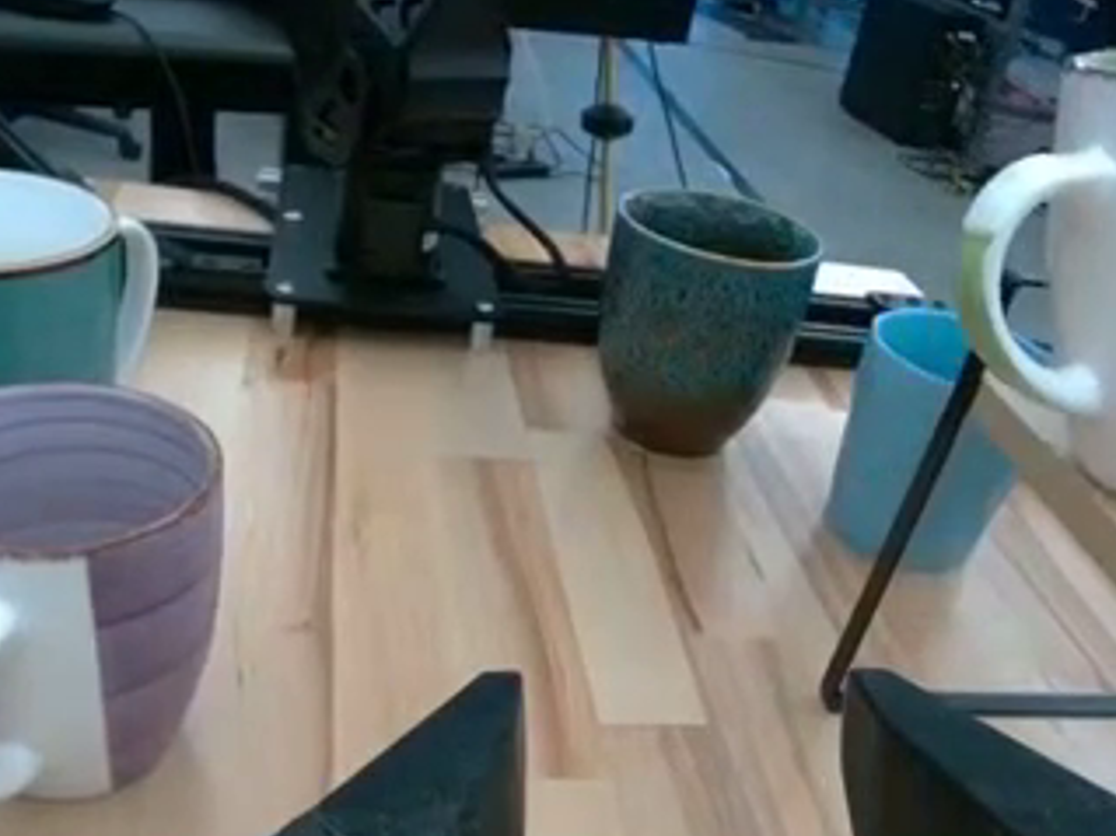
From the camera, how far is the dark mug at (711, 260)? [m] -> approx. 0.504 metres
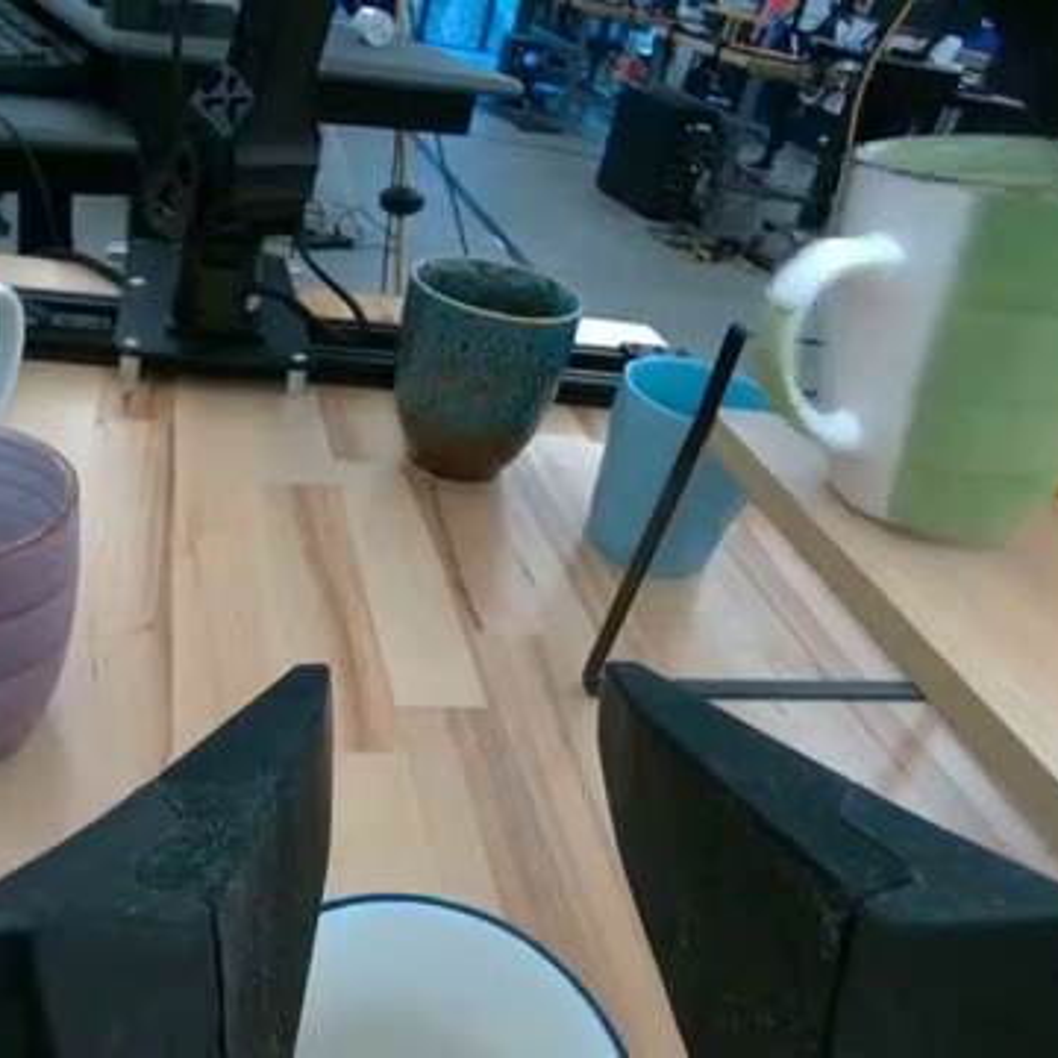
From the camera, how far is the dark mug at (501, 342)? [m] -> approx. 0.510 metres
